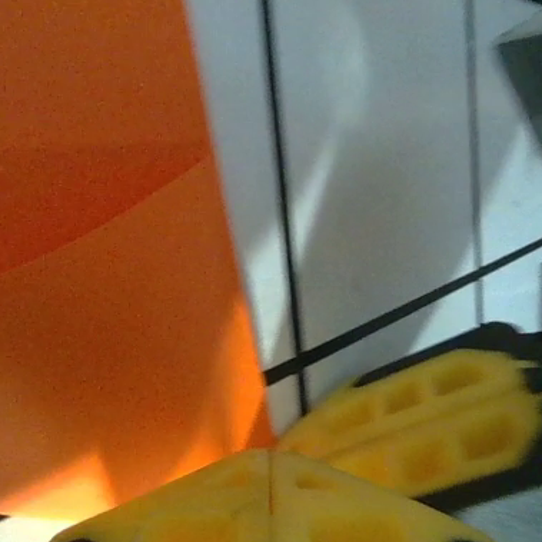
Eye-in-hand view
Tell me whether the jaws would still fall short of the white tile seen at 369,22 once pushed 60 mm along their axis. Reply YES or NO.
YES.

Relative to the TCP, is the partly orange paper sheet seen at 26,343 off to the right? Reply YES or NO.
NO.

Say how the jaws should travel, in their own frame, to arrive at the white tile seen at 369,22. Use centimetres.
Right: 2.8 cm; up: 6.6 cm; forward: 9.1 cm.

